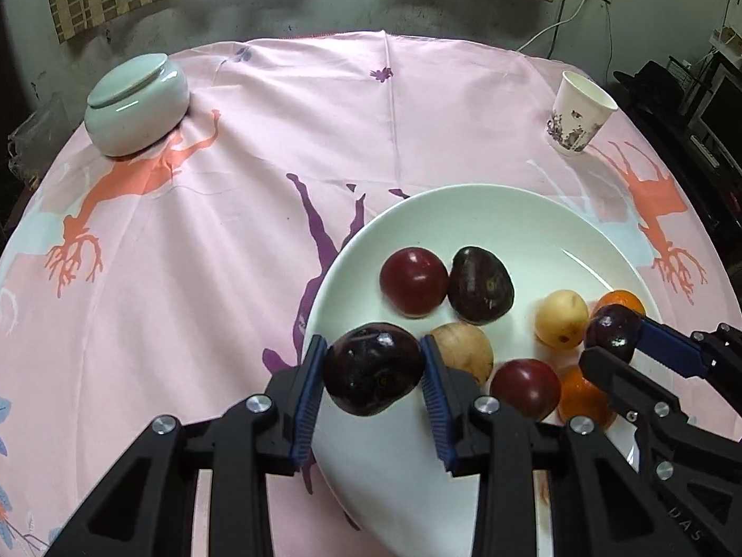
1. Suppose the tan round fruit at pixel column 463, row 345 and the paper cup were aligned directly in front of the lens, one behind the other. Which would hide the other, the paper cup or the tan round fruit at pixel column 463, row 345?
the tan round fruit
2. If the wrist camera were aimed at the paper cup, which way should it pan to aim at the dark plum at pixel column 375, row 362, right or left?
left
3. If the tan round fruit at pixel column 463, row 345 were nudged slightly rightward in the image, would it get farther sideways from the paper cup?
no
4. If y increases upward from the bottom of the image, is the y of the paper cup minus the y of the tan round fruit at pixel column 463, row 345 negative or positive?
positive
